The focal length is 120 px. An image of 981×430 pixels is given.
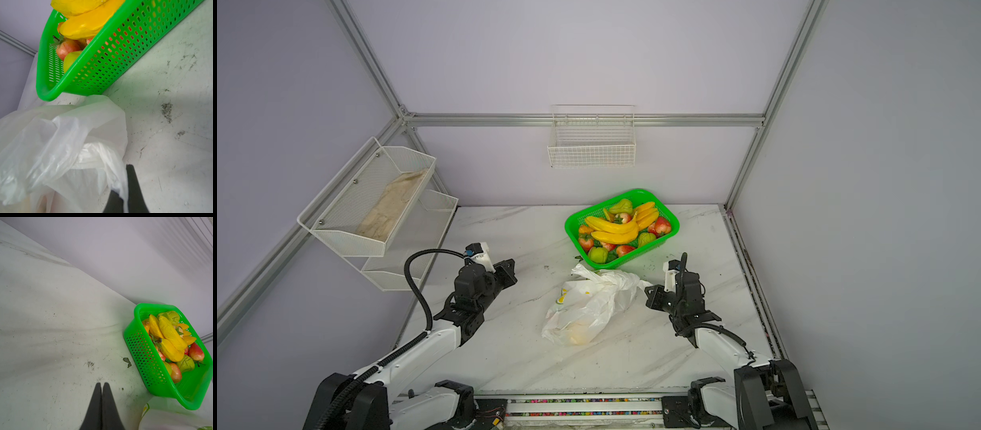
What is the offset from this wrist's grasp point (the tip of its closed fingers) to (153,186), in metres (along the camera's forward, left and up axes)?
(0.051, -0.046, -0.046)

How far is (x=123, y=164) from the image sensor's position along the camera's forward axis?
8.9 centimetres

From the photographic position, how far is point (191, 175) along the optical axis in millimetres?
120

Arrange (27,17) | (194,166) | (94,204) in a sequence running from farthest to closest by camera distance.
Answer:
(27,17) → (94,204) → (194,166)

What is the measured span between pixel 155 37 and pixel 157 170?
18.0cm

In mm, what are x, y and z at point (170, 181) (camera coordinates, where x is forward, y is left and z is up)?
(133, -76, -83)

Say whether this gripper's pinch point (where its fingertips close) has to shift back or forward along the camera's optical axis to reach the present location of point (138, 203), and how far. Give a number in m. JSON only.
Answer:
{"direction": "back", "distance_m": 0.036}

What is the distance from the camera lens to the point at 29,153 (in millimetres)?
96

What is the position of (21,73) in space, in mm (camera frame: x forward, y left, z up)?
(754, 470, 179)

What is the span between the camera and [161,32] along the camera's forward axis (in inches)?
6.66

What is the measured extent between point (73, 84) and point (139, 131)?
0.121 meters

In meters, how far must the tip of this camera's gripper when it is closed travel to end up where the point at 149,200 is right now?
0.089

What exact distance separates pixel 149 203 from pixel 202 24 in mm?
236

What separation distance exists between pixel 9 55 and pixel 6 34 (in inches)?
3.72

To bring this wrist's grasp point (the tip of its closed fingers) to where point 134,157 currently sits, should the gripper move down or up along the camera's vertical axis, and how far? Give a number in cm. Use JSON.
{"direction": "down", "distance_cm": 2.2}

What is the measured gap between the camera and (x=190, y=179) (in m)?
0.120

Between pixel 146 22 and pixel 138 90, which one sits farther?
pixel 138 90

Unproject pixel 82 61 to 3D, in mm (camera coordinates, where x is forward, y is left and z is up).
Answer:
(152, 28, 53)

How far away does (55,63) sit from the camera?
28.3 centimetres

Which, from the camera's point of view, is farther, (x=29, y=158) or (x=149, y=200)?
(x=149, y=200)

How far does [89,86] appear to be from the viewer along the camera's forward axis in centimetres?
21.1

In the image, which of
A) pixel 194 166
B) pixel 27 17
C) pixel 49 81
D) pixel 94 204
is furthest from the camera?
pixel 27 17

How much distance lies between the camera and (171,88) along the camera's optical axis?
158 millimetres

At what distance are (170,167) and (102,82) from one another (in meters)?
0.159

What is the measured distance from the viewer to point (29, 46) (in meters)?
0.753

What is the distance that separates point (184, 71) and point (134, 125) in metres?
0.103

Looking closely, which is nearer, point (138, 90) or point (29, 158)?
point (29, 158)
